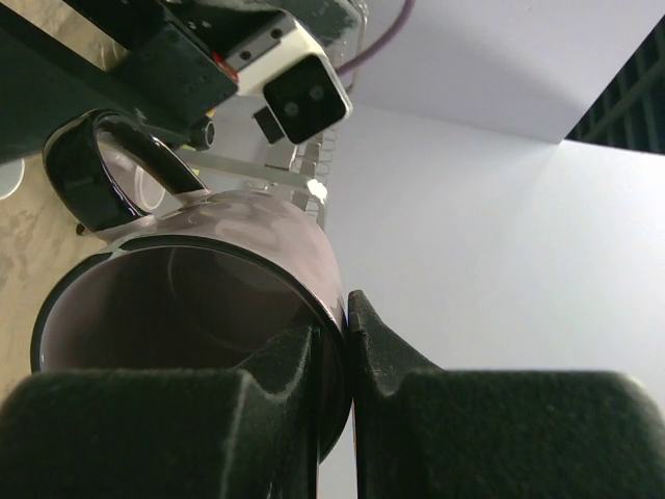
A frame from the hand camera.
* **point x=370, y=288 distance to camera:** 32 inches
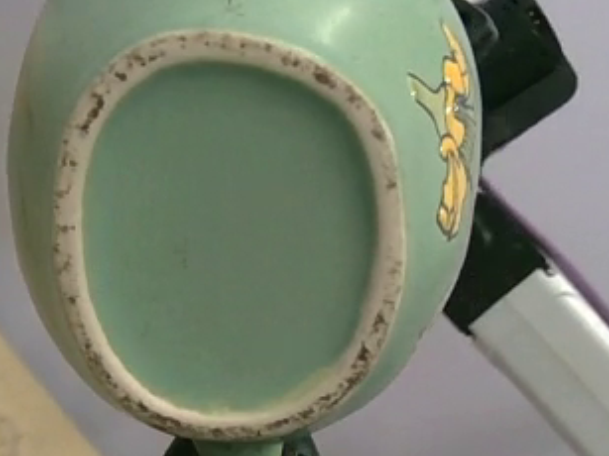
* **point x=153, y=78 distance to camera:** 3 inches
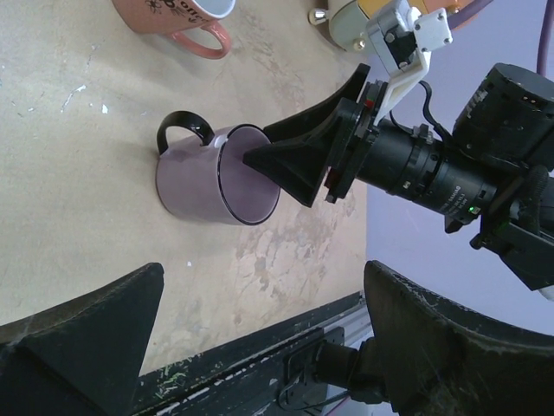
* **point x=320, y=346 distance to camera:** 22 inches
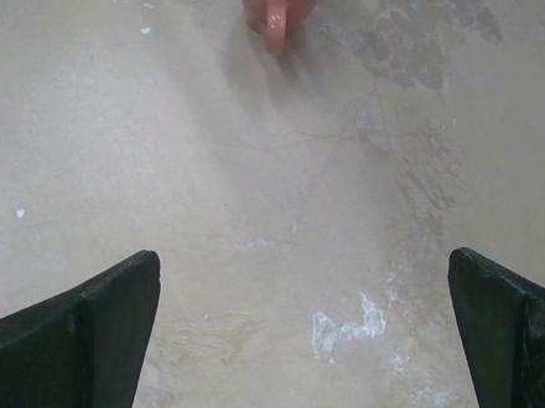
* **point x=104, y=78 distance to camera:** 15 inches
